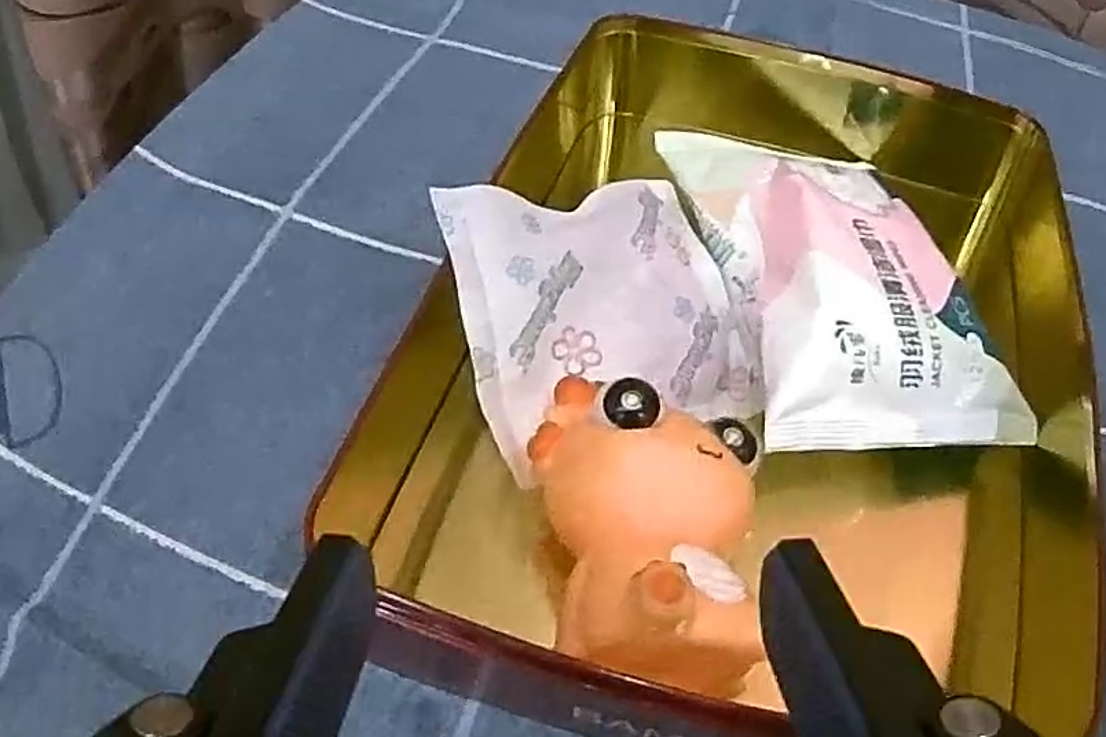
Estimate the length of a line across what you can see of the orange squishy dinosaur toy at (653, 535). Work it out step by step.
Physical size ~ 4.3 cm
Edges: (554, 538), (744, 533)
Size in pixels = sqrt((744 - 554)**2 + (538 - 533)**2) = 190 px
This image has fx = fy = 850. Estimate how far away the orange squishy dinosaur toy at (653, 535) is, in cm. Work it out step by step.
Depth = focal length * physical size / size in pixels = 850 * 4.3 / 190 = 19.2 cm
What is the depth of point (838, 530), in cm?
22.5
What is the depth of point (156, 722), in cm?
7.2
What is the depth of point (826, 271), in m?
0.23
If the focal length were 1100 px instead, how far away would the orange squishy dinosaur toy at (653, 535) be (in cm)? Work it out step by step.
Depth = focal length * physical size / size in pixels = 1100 * 4.3 / 190 = 24.9 cm
